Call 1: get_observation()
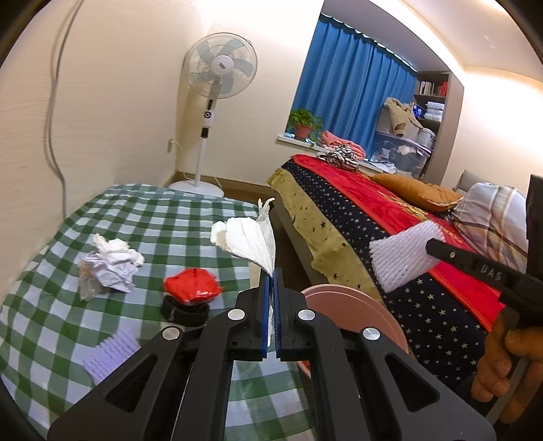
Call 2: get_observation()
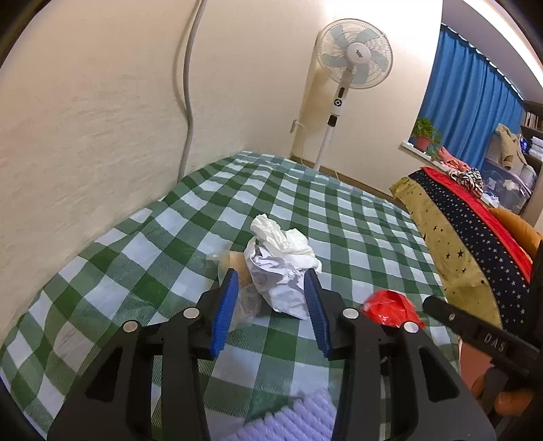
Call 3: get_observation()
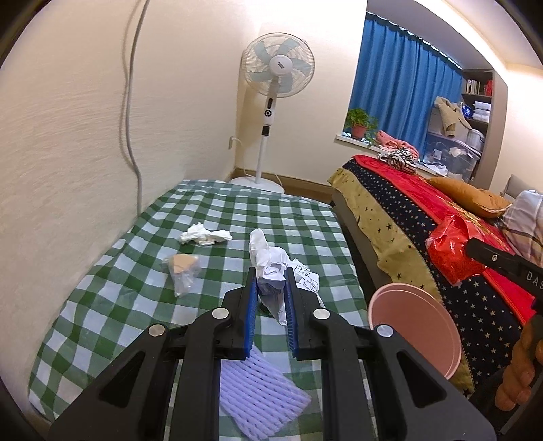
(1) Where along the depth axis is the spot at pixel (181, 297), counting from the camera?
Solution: Approx. 27.0 cm
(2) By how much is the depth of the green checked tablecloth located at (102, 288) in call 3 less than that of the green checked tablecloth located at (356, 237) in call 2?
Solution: 10.2 cm
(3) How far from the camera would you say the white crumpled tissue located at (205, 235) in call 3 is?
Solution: Approx. 38.2 cm
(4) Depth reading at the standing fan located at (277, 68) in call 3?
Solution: Approx. 95.5 cm
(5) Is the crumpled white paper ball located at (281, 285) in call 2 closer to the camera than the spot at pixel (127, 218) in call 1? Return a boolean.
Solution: True
